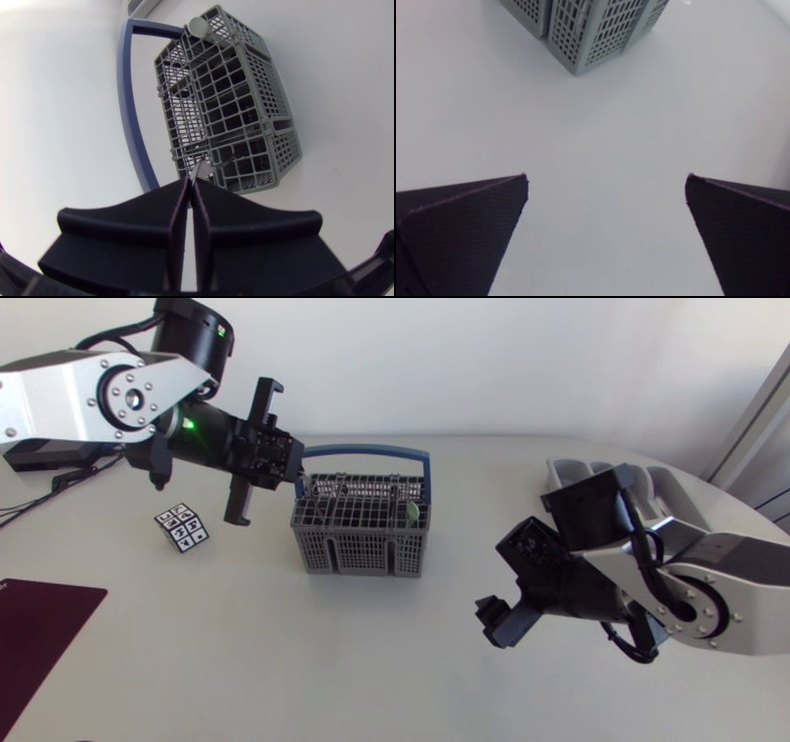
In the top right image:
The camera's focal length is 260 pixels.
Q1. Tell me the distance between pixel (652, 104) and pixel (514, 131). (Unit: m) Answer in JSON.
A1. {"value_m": 0.143}

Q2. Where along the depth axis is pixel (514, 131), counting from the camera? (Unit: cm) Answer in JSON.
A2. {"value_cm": 22.3}

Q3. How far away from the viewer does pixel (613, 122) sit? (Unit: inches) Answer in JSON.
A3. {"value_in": 9.7}

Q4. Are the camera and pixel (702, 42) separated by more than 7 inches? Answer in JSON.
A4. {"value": true}

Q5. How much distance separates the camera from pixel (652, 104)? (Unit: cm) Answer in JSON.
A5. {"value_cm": 26.5}

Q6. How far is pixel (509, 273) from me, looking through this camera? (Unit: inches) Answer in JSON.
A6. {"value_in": 7.2}

